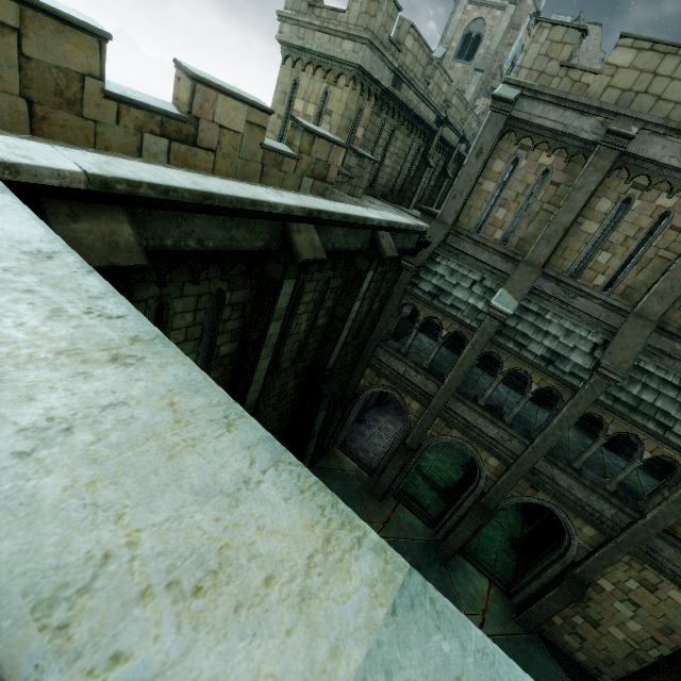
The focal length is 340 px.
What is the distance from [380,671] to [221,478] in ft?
2.16

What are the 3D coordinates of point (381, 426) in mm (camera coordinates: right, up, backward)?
(2245, -4693, -18656)

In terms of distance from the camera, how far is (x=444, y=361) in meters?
15.9

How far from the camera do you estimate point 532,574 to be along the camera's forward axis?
39.7 ft

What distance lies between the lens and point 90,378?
1.24 meters

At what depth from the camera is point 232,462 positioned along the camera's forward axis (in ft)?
3.81

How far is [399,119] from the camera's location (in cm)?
1503

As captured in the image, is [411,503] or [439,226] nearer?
[439,226]

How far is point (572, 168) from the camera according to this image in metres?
9.84

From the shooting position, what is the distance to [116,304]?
1653 millimetres

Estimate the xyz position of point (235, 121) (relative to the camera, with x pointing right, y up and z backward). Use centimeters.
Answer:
(-248, 517, -805)

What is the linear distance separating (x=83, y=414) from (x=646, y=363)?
1268cm

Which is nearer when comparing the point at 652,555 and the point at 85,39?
the point at 85,39

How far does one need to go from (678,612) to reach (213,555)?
14916 mm

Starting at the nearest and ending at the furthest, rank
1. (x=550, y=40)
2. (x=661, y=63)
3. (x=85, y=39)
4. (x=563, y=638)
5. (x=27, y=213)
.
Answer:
(x=27, y=213) → (x=85, y=39) → (x=661, y=63) → (x=550, y=40) → (x=563, y=638)

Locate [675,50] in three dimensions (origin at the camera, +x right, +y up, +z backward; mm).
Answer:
(7985, 6919, -8125)

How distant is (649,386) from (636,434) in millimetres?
1372

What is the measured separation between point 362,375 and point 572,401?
6.97m

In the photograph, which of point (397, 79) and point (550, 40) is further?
point (397, 79)

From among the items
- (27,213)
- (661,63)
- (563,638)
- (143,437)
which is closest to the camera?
(143,437)

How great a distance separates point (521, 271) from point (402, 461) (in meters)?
7.93

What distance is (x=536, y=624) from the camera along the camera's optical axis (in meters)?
11.6

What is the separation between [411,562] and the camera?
12461 mm
